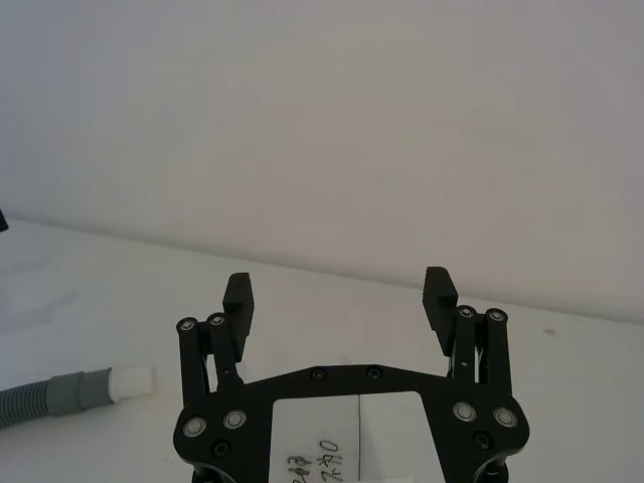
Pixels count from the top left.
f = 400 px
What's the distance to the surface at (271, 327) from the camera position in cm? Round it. Approximately 38 centimetres.
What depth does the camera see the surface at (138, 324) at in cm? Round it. Approximately 37 centimetres.
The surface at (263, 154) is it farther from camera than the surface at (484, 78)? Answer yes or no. Yes.
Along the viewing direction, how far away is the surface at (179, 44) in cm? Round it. Approximately 38 centimetres.
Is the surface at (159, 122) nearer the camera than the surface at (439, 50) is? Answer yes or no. No.
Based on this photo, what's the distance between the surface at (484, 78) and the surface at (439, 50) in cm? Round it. Approximately 5 centimetres.
